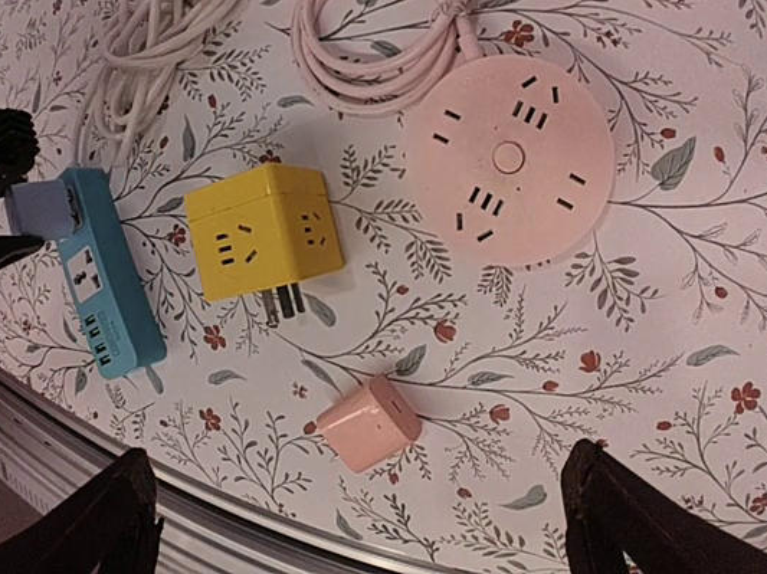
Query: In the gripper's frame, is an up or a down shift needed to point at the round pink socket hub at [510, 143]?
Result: Up
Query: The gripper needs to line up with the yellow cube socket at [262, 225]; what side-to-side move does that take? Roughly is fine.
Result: Left 4 cm
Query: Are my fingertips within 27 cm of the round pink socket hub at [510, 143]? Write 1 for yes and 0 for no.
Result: 1
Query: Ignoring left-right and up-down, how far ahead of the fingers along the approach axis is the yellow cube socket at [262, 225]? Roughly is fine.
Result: 15 cm
